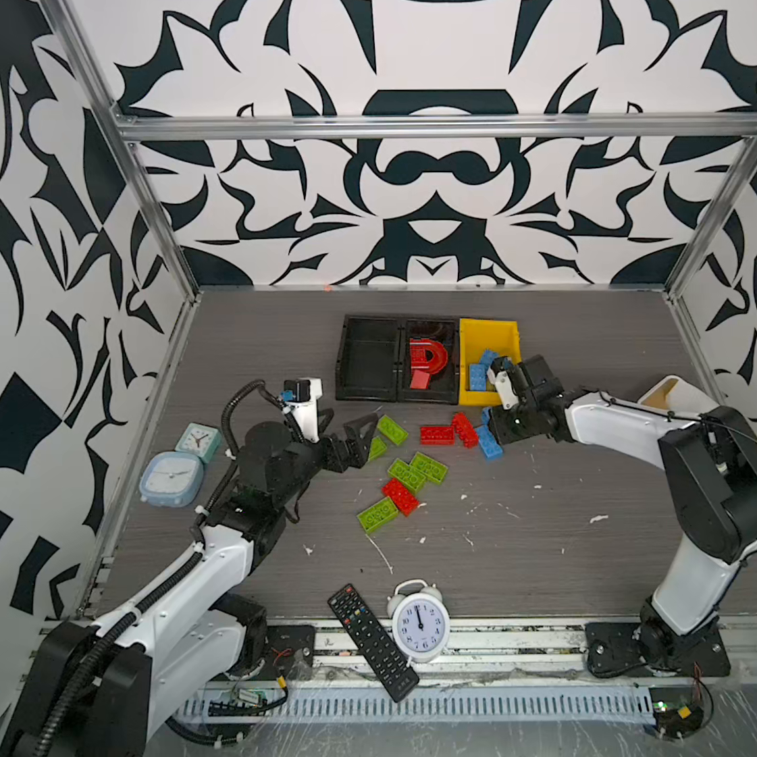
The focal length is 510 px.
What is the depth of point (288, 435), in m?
0.650
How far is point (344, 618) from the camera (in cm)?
77.6
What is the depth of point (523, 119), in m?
0.960
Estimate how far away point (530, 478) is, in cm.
94.4
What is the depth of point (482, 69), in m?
0.892
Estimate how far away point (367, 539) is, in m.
0.865
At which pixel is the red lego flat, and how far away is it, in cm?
(431, 435), 97.9 cm
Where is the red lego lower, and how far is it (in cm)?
(406, 502), 88.8 cm
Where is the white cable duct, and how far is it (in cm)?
(316, 703), 71.7 cm
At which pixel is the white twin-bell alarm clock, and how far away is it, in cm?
(417, 609), 76.8 cm
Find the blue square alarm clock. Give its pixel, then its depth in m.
(167, 479), 0.898 m
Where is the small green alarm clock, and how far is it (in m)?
(204, 441), 0.955 m
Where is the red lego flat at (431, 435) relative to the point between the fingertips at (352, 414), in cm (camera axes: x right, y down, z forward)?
13.3, 6.1, 14.9
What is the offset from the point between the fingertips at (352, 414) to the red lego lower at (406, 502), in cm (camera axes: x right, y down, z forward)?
8.7, 16.1, 5.8
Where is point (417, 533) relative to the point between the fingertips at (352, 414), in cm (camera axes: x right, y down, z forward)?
10.6, 20.8, 4.0
